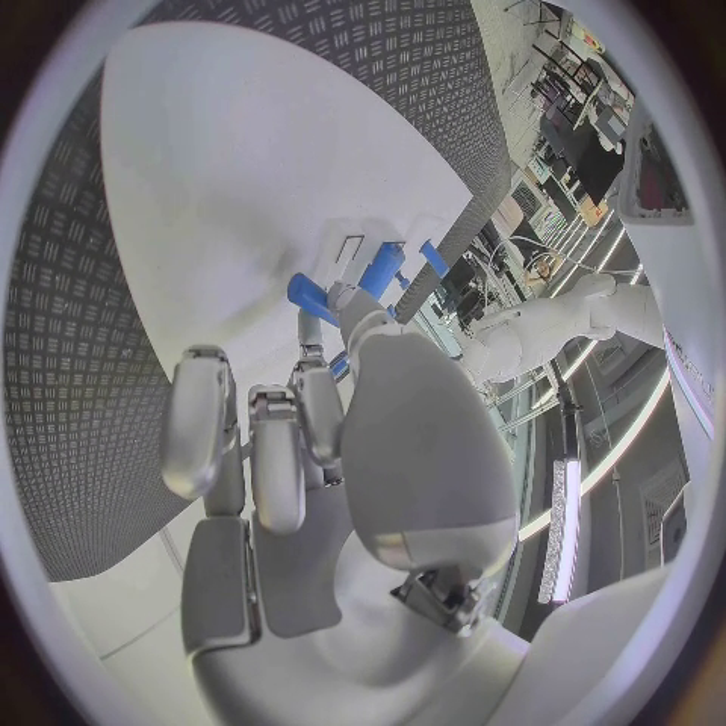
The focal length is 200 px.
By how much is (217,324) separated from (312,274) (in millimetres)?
71

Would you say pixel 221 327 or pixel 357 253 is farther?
pixel 357 253

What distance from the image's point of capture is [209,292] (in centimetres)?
8.4

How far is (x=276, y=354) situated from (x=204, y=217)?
13.3 cm

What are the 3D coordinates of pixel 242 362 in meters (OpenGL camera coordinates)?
(-0.092, 0.000, -0.149)

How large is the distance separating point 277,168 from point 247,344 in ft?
0.337

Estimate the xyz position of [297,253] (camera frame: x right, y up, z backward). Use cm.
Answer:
(-3.6, 5.3, -11.4)

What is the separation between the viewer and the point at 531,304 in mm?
307

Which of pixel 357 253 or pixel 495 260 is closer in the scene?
pixel 357 253

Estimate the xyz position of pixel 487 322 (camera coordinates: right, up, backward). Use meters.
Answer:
(0.258, 0.061, -0.347)

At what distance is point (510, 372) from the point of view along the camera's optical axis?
0.317m

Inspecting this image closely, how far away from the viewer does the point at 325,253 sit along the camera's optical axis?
5.12 inches

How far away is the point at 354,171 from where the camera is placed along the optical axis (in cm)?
9.7

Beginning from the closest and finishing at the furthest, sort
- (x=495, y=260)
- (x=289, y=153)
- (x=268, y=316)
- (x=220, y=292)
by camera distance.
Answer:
(x=289, y=153) < (x=220, y=292) < (x=268, y=316) < (x=495, y=260)

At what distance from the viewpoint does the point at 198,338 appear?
0.316 ft

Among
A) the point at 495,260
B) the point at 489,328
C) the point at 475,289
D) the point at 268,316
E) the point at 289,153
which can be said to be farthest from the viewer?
the point at 475,289

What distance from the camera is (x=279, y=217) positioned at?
3.41 inches

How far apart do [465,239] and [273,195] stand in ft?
1.758

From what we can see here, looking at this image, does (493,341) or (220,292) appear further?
(493,341)

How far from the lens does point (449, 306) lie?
1837 mm

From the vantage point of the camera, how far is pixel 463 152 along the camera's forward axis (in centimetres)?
14.8

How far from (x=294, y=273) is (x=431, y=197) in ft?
0.526

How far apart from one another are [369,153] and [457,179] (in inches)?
6.50
